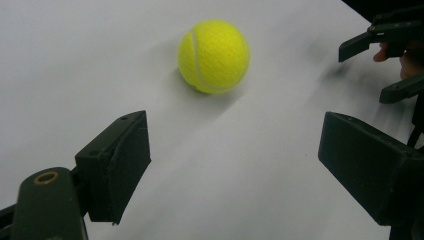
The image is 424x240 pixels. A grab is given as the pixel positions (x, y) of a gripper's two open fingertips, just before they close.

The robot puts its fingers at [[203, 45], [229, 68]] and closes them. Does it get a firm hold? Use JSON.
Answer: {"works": false, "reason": "too_narrow"}

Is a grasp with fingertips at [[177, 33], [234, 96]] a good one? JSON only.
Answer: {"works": true}

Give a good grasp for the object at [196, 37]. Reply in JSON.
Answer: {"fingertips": [[182, 31], [240, 92]]}

